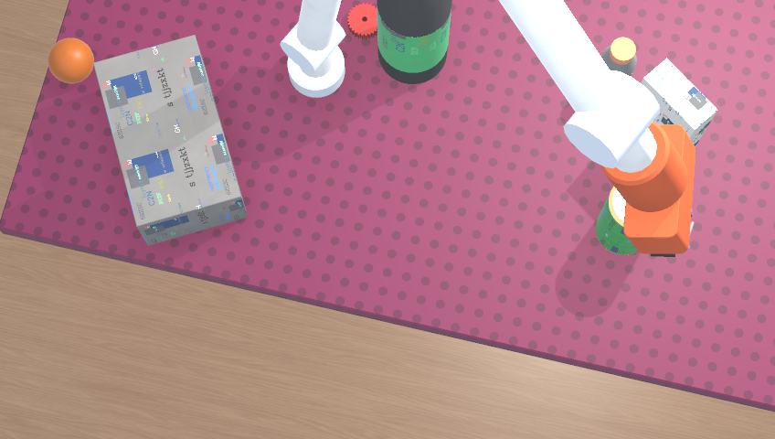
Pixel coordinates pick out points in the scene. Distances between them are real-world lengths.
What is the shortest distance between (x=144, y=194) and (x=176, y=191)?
0.124 feet

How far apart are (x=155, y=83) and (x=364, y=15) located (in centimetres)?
28.7

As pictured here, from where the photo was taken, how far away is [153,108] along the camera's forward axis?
1843mm

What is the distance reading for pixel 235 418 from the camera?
274.0 centimetres

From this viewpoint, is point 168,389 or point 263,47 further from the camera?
point 168,389

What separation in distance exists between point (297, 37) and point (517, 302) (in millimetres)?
415

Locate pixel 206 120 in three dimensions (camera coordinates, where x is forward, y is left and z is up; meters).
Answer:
(1.838, 0.216, 0.118)

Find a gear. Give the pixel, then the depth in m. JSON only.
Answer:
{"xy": [359, 18], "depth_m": 1.956}

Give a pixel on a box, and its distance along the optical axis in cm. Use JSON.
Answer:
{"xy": [169, 140], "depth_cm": 183.2}

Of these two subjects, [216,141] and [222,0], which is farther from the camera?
[222,0]

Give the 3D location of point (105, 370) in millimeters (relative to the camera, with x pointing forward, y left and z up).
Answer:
(2763, 505, -271)

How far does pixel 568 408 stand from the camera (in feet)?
9.001

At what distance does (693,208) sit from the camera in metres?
1.902

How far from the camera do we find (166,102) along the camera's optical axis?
1.844 m

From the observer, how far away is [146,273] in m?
2.811

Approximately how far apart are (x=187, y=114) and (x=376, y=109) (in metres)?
0.245

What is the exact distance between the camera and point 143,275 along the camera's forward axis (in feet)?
9.218

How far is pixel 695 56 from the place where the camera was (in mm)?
1956

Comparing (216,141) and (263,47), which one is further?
(263,47)
